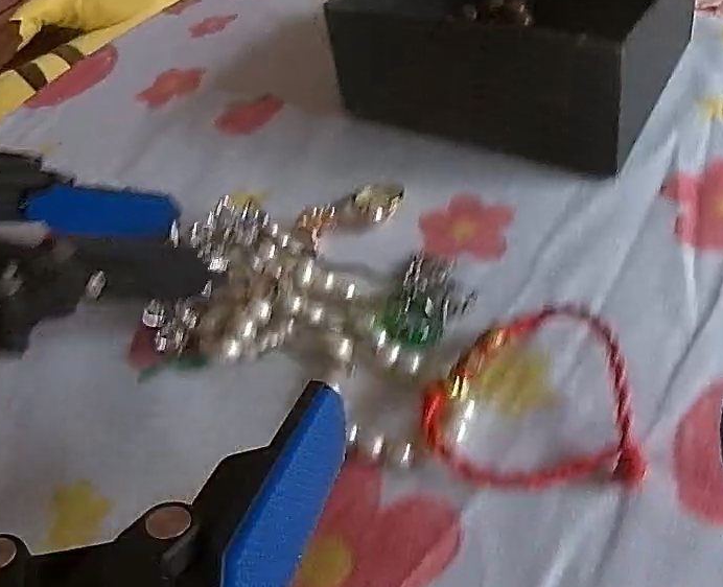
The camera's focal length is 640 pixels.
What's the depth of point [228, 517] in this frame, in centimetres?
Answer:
8.5
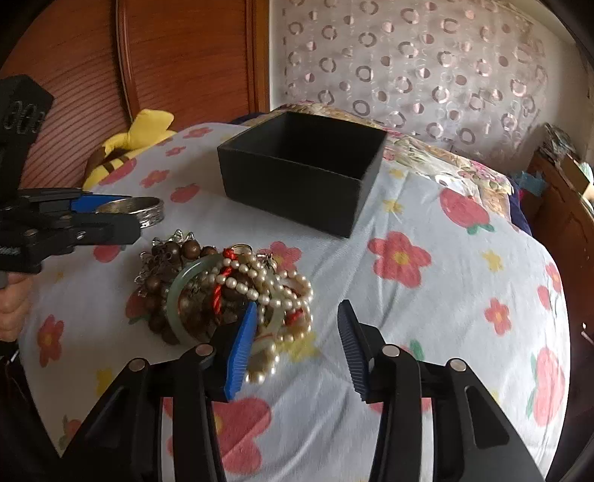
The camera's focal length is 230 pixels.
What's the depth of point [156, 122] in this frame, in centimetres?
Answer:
51.5
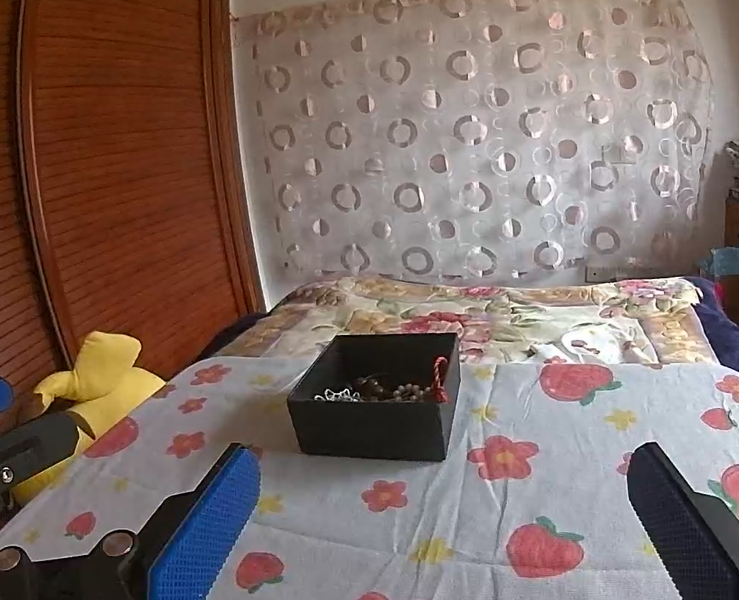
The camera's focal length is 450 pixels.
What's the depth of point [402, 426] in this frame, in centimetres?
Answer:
33.7
